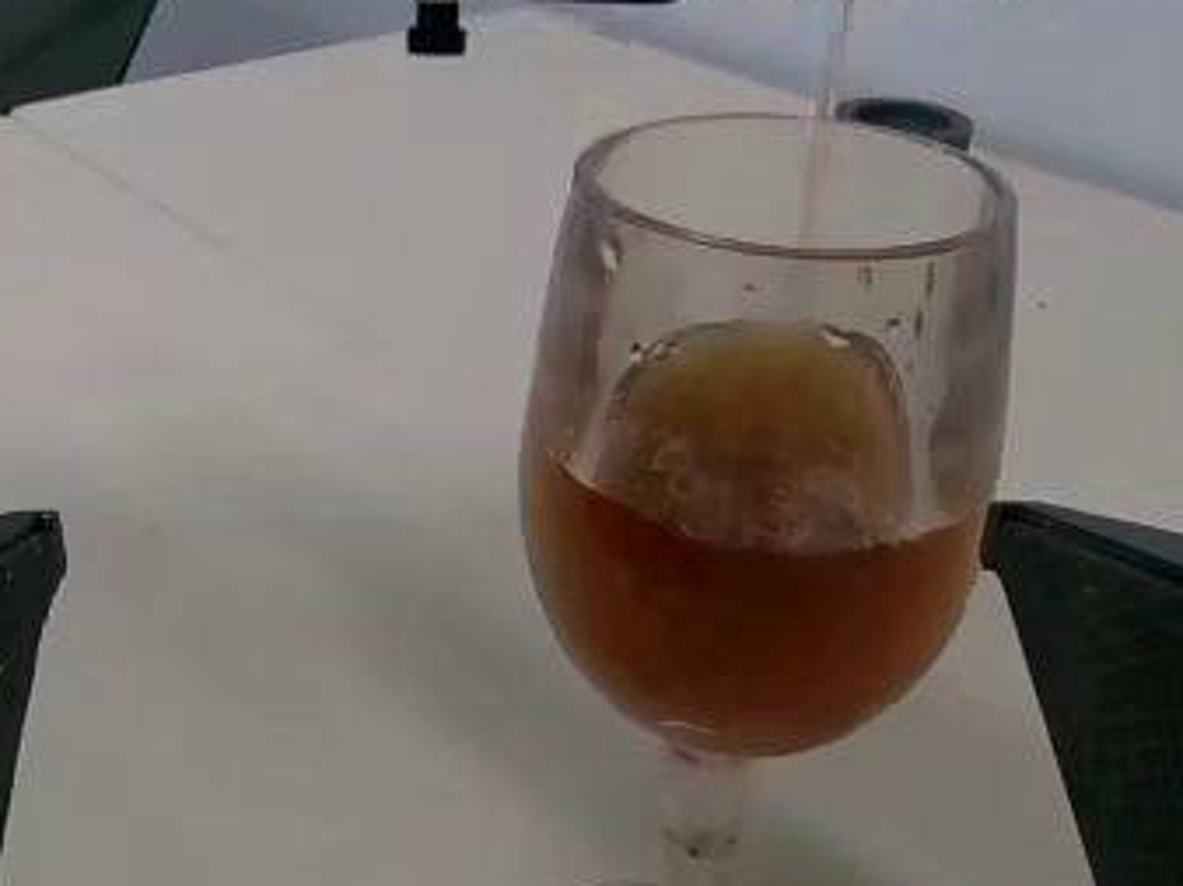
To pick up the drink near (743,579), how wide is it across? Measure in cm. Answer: 5.8cm
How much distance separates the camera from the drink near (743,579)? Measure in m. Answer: 0.185m
